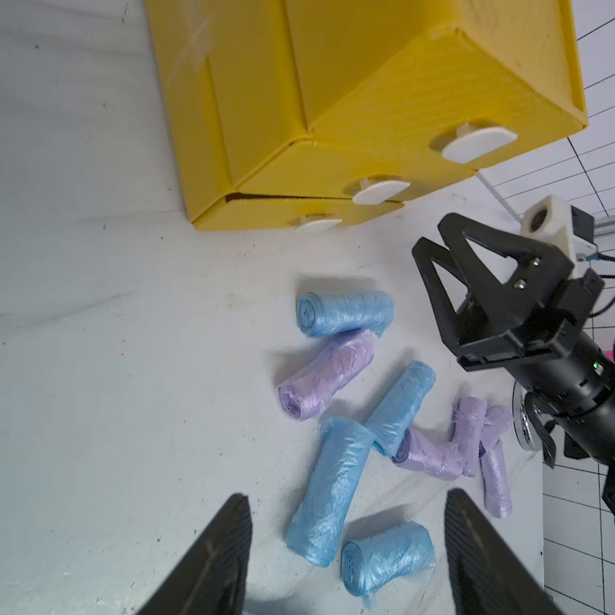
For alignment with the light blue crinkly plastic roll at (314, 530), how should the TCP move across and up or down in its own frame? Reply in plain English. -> To line the gripper up with the light blue crinkly plastic roll at (314, 530) in its own frame, it should move 0.019 m to the left and 0.191 m down.
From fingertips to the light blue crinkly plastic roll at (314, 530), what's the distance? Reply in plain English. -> Distance from the claw tips to the light blue crinkly plastic roll at (314, 530) is estimated at 0.223 m.
